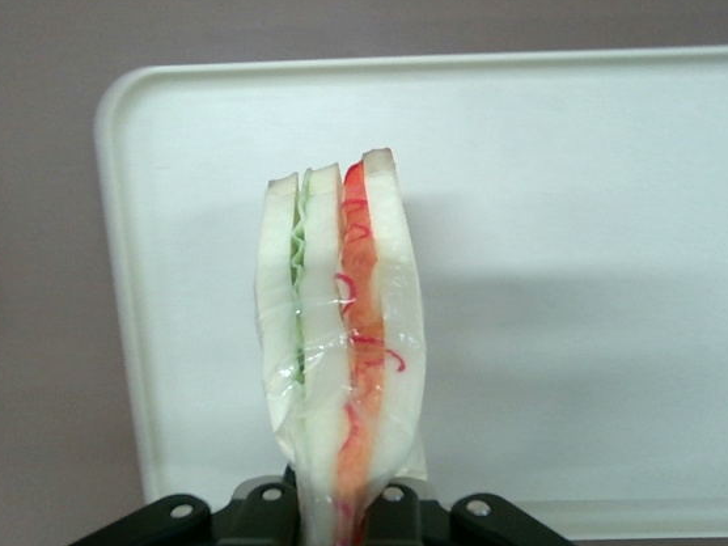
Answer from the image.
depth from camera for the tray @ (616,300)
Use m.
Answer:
Roughly 0.272 m from the viewpoint.
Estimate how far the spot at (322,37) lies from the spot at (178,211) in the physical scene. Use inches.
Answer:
It comes to 4.6 in.
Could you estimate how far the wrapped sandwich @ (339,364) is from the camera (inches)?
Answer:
About 4.9 in.
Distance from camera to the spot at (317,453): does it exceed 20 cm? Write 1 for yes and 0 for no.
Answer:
0
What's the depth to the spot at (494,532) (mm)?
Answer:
Depth: 99 mm.
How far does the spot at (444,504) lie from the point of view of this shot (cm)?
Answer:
Looks like 29.6 cm.
